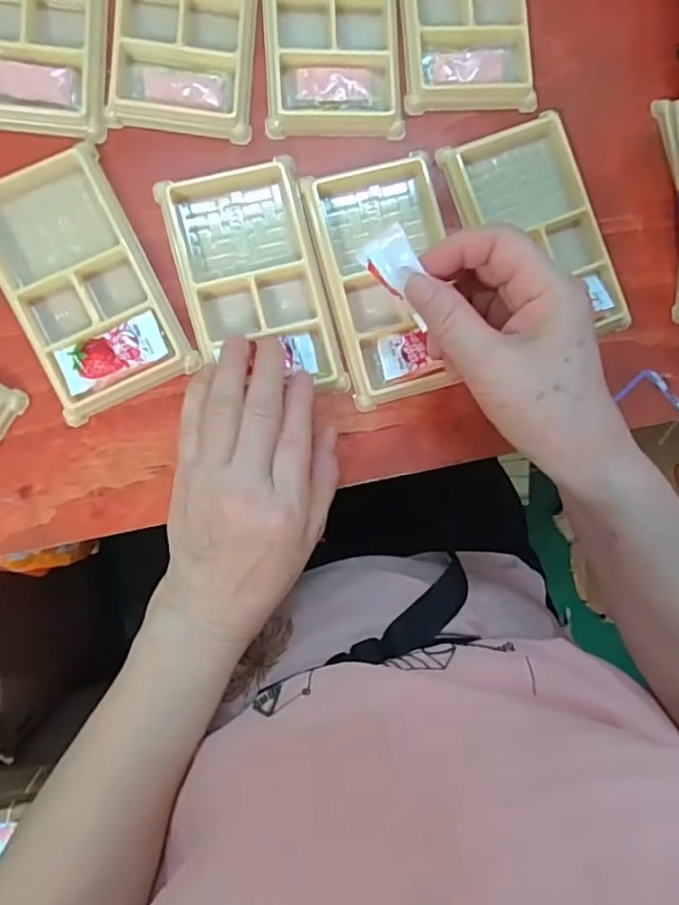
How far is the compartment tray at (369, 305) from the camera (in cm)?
33.5
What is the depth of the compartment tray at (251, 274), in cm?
32.9
